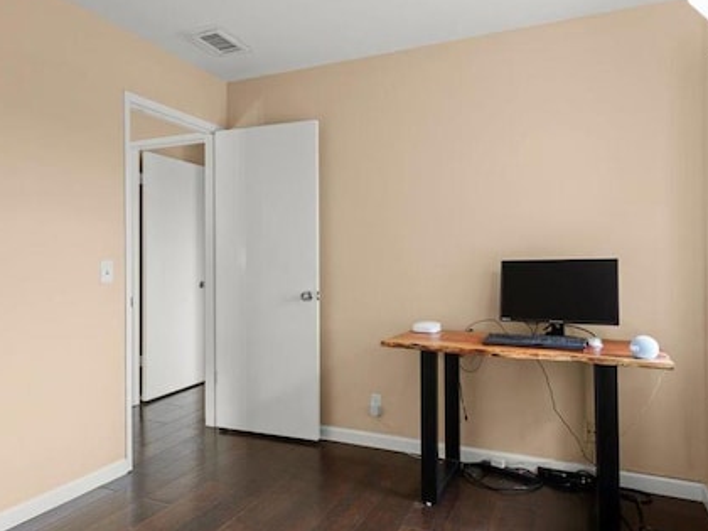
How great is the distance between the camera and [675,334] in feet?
8.89

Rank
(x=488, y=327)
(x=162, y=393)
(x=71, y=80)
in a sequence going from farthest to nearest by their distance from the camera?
1. (x=162, y=393)
2. (x=488, y=327)
3. (x=71, y=80)

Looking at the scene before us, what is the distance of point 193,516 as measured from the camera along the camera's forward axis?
244 centimetres

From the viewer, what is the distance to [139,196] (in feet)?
14.3

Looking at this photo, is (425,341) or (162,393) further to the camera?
(162,393)

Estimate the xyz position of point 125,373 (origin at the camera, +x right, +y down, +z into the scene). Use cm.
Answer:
(-137, 65, 296)

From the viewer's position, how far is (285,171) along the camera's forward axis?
350 centimetres

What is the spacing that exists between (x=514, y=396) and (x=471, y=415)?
0.30m

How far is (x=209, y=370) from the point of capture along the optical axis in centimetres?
374

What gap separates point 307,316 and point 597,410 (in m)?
1.86

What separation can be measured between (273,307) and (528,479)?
193cm

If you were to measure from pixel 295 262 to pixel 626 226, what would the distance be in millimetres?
2045

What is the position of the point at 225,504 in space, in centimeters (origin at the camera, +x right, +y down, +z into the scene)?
(-67, 123, 256)

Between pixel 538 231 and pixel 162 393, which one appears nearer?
pixel 538 231

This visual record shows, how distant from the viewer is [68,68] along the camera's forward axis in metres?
2.60

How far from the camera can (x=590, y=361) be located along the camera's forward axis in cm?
227

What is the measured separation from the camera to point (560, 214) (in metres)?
2.92

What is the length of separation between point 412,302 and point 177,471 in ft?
5.80

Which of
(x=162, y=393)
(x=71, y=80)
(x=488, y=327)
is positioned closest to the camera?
(x=71, y=80)

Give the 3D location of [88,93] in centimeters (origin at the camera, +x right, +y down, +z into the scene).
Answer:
(-148, -96, 271)

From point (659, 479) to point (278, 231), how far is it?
270 centimetres

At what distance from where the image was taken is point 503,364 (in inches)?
120
